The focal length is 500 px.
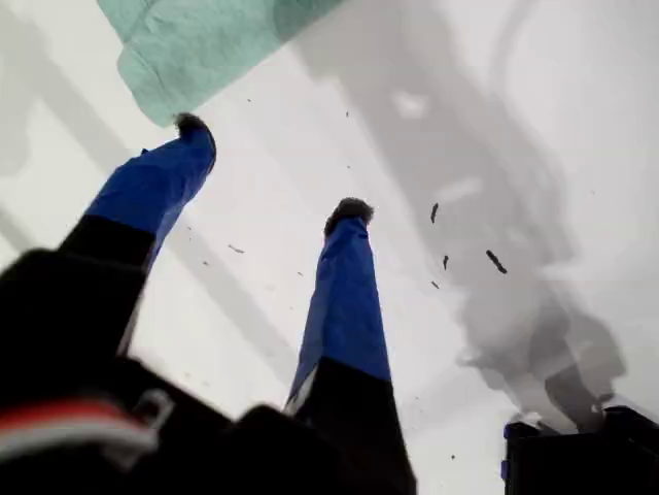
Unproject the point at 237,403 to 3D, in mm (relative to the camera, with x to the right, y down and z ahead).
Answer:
(-72, 126, 408)

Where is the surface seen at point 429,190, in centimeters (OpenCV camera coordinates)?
(5.0, -2.8, 24.5)

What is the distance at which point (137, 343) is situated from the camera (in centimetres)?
41.2

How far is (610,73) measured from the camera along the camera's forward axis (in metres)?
0.190

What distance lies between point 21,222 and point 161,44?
0.700 ft

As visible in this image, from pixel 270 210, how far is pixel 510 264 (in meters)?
0.133

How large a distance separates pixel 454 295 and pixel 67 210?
26.8 cm

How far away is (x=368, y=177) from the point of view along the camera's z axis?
254mm

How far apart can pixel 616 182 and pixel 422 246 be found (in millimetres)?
92

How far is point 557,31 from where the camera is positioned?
189mm

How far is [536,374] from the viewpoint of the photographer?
0.285 m

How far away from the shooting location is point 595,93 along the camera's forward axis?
195 mm

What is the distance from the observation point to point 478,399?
313 millimetres

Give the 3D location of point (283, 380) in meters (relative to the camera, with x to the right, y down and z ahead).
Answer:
(-0.032, 0.098, 0.374)

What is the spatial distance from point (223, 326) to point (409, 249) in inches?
6.32

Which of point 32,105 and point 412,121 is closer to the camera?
point 412,121

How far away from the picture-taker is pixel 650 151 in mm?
198

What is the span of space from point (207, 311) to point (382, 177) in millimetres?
177

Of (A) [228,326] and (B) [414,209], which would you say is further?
(A) [228,326]

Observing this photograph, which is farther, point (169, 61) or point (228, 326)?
point (228, 326)

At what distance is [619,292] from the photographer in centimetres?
23.7
